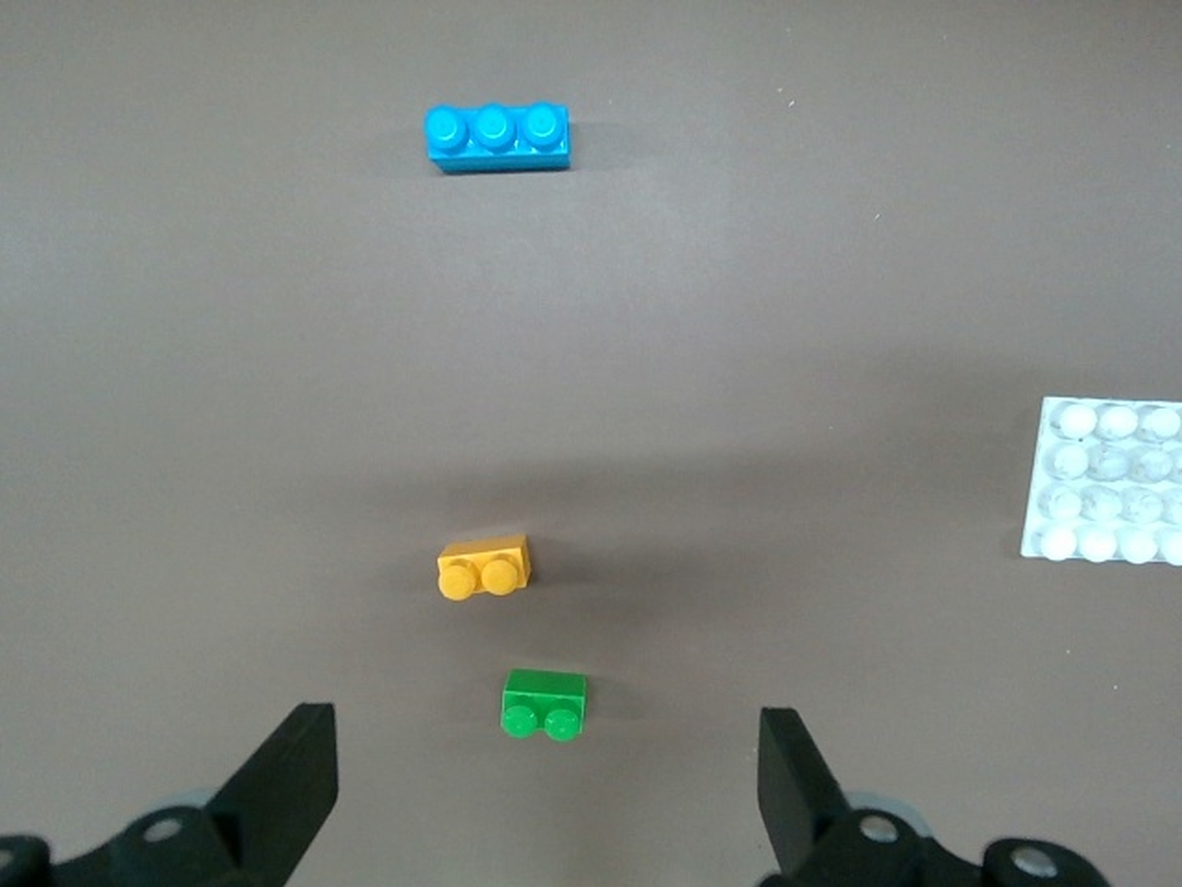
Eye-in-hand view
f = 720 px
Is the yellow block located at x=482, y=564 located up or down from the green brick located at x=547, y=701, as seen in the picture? up
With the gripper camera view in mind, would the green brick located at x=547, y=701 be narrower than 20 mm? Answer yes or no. no
